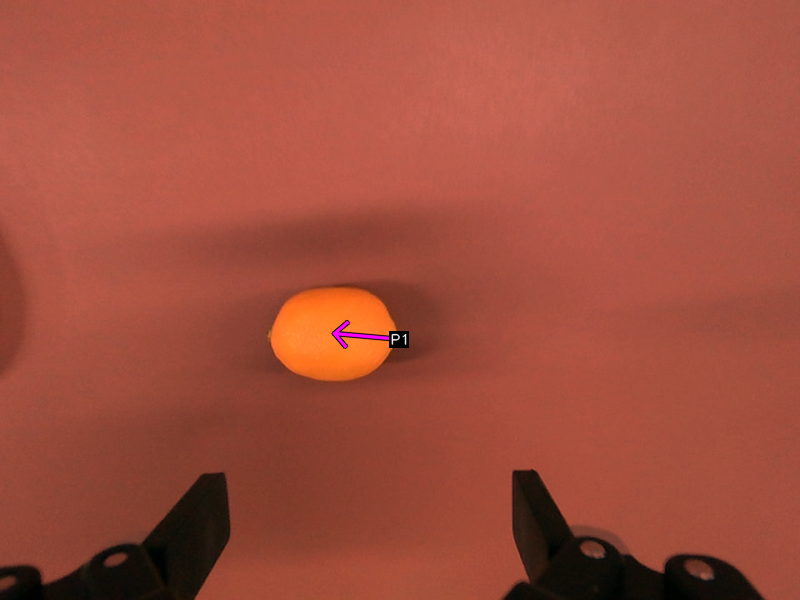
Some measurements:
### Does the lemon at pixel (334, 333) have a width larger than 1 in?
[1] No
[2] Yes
[2]

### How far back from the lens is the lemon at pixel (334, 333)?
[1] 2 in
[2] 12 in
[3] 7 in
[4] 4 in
[2]

